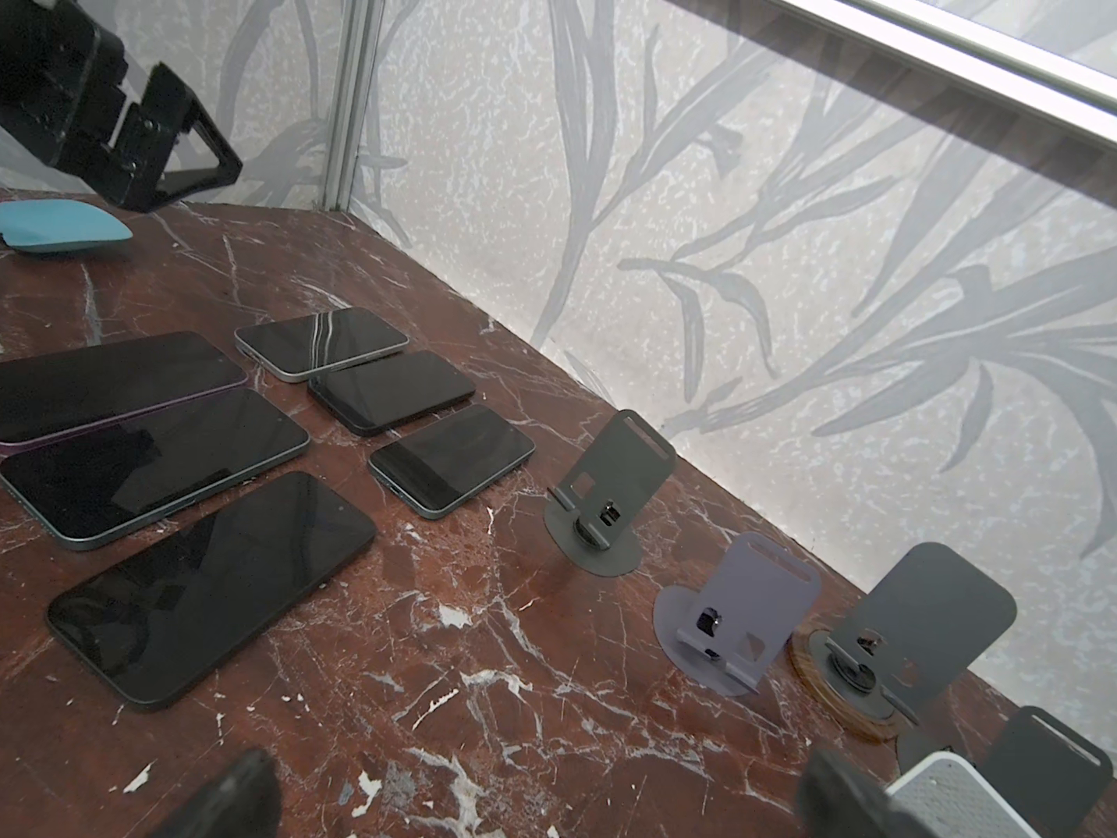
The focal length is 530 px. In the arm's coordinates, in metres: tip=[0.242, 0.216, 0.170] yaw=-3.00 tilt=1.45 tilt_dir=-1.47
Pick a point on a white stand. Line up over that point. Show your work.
White stand: at (978, 836)
Spot straight below the gripper: below the picture
Error right in the picture ≈ 0.251 m
Error up in the picture ≈ 0.061 m
Picture right, in the arm's axes = (cos(yaw), sin(yaw)) = (cos(-3.00), sin(-3.00)) = (-0.990, -0.141)
Picture up, in the arm's axes = (-sin(yaw), cos(yaw)) = (0.141, -0.990)
Move = error right × picture right + error up × picture up = 0.251 × (-0.990, -0.141) + 0.061 × (0.141, -0.990) = (-0.240, -0.096) m
Goal = tip + move = (0.242, 0.216) + (-0.240, -0.096) = (0.002, 0.120) m
Length of the move = √((-0.240)² + (-0.096)²) = 0.258 m
Lined up before moving (within 0.02 m)? 0.258 ≥ 0.02, so no
